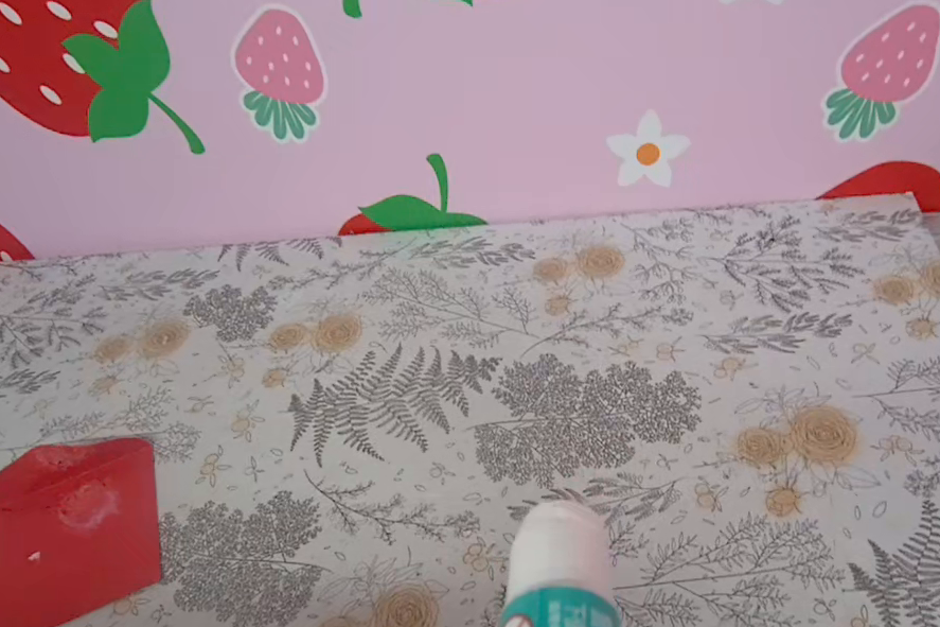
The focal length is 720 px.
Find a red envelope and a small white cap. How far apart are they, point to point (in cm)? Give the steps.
Red envelope: pixel (74, 543), depth ~ 45.0 cm
Small white cap: pixel (562, 539), depth ~ 11.1 cm
Difference in the image plane ~ 30.8 cm
Depth difference = 45.0 - 11.1 = 33.9 cm
Total distance = sqrt(difference in the image plane**2 + depth difference**2) = sqrt(30.8**2 + 33.9**2) = 45.8 cm
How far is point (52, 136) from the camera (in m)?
0.559
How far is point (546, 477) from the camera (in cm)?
44.6
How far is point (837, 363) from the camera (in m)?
0.485
